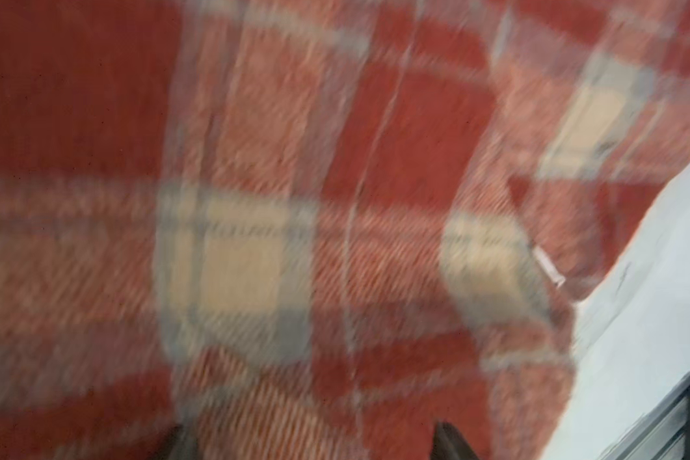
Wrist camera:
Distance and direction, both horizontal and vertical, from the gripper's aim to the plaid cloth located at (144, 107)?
1.2 inches left and 2.4 inches up

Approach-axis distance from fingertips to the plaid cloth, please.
about 1.0 inches

